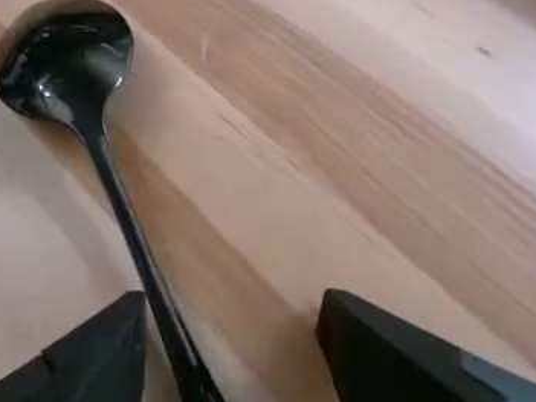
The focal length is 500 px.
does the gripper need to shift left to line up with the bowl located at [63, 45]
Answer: Yes
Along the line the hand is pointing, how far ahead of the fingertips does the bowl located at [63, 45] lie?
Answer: 32mm
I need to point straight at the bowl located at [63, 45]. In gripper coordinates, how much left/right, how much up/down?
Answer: Left: 43mm / up: 54mm
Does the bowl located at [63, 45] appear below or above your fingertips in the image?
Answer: Above
